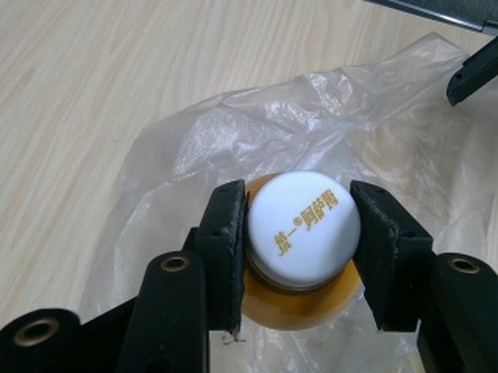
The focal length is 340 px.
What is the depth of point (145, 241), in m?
0.190
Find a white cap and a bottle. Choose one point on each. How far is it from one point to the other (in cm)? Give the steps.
White cap: pixel (303, 219), depth ≈ 9.0 cm
Bottle: pixel (302, 278), depth ≈ 8.6 cm
Offset in the image plane ≈ 1.5 cm
Depth offset = 9.0 - 8.6 = 0.4 cm
Total distance = √(offset in the image plane² + depth offset²) = √(1.5² + 0.4²) = 1.6 cm
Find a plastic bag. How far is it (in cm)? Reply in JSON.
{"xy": [361, 122], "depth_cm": 28.2}
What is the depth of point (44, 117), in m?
0.277
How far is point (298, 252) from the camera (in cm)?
8.8
